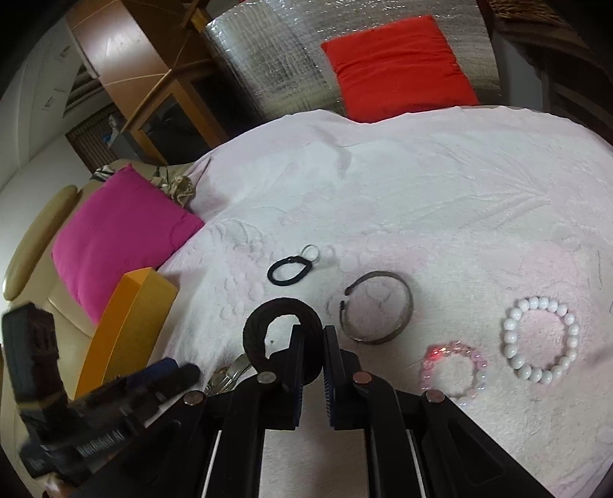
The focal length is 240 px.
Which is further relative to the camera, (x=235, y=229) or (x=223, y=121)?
(x=223, y=121)

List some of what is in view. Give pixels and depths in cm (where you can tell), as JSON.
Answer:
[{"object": "thick black hair tie", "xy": [281, 333]}, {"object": "pink bead bracelet", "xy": [453, 368]}, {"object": "dark metal bangle", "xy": [378, 312]}, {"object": "white bead bracelet", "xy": [539, 339]}, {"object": "orange box", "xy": [128, 322], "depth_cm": 25.1}]

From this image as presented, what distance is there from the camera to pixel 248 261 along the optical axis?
0.29 meters

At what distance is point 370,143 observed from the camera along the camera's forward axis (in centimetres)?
38.4

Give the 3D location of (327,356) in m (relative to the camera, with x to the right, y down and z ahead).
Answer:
(0.008, 0.041, 0.085)

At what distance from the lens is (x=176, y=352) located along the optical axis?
0.794ft

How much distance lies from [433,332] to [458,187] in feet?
0.56

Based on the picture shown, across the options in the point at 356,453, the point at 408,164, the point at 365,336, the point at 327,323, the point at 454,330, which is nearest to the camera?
the point at 356,453

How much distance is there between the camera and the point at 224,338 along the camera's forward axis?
0.741 ft

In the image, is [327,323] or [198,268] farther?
[198,268]

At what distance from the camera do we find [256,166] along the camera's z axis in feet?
1.67

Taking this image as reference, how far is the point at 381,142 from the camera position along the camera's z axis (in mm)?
370

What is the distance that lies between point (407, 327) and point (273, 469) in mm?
147

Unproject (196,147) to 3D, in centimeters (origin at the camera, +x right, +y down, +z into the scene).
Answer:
(-45.3, -43.0, 84.7)

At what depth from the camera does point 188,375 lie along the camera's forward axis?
0.13m

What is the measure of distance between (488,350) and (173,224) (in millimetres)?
574

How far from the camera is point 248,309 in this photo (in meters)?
0.24

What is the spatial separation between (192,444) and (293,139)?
0.52 m
